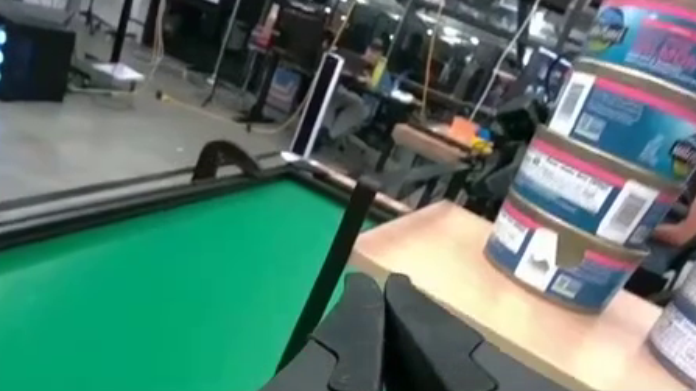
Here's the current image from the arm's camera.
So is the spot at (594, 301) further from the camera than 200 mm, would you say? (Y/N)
Y
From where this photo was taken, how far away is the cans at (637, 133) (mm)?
253 mm
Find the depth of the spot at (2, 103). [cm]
300.4 cm
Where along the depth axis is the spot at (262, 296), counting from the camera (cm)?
45.1 cm
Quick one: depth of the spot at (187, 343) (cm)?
35.5 cm
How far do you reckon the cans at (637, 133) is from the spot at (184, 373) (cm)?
30.1 cm
